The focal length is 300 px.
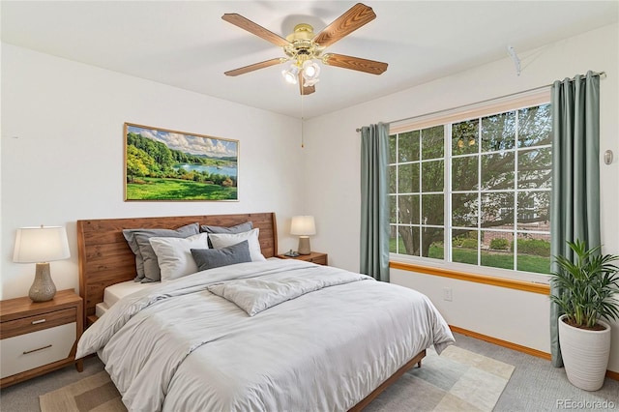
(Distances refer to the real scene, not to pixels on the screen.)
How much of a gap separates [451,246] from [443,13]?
7.25 ft

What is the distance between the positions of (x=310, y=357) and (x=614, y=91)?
9.39ft

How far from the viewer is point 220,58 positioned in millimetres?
2662

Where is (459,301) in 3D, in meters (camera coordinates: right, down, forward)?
(1.53, 0.97, 3.07)

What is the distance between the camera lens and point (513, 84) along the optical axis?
2705 mm

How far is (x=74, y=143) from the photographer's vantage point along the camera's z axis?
106 inches

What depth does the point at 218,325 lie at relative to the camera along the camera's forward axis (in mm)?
1722

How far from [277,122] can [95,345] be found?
3.29 m

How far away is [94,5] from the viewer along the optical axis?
1942 mm

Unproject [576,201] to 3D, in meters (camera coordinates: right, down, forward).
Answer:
(2.05, -0.03, 2.31)

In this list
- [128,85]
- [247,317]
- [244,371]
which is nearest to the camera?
[244,371]

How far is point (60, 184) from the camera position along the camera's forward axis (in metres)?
2.63

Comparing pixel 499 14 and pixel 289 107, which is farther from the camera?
pixel 289 107

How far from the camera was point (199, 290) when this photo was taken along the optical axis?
2.28m

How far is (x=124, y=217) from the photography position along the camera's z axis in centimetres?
298

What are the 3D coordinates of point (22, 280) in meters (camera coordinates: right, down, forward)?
(-2.35, 0.61, 2.47)

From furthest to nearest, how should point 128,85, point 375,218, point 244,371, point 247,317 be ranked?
point 375,218 → point 128,85 → point 247,317 → point 244,371

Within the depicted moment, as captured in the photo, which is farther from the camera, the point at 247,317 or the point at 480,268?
the point at 480,268

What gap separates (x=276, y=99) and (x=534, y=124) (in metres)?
2.70

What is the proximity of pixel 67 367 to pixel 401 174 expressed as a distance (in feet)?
12.2

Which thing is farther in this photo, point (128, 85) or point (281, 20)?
point (128, 85)

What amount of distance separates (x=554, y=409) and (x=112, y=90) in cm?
433

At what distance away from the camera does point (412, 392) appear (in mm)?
2115
